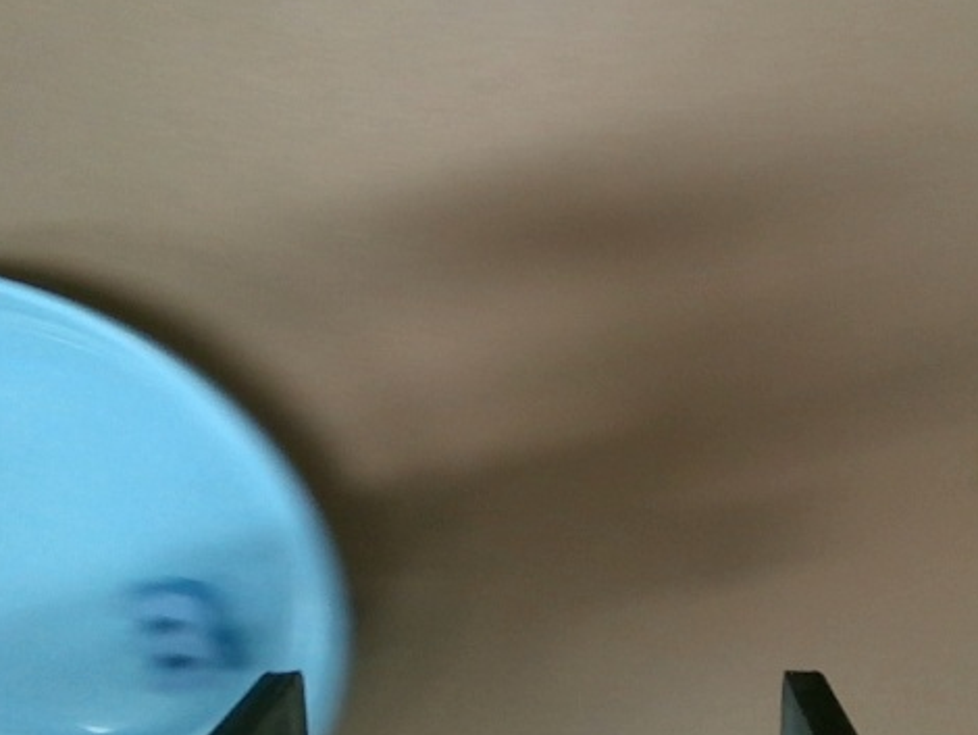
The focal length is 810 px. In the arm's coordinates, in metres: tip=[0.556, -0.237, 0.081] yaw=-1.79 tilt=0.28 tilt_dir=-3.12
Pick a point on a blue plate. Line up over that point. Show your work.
Blue plate: at (130, 552)
Where the gripper would land: (542, 486)
Offset right in the image ≈ -0.124 m
Offset up in the image ≈ -0.012 m
Image right, in the arm's axes = (cos(yaw), sin(yaw)) = (cos(-1.79), sin(-1.79)) = (-0.217, -0.976)
Image up, in the arm's axes = (-sin(yaw), cos(yaw)) = (0.976, -0.217)
Move = offset right · image right + offset up · image up = -0.124 · (-0.217, -0.976) + (-0.012) · (0.976, -0.217) = (0.015, 0.124) m
Goal = tip + move = (0.556, -0.237) + (0.015, 0.124) = (0.571, -0.113) m
Length of the move = √(0.015² + 0.124²) = 0.125 m
Lined up to begin with (within 0.02 m)? 0.125 ≥ 0.02, so no
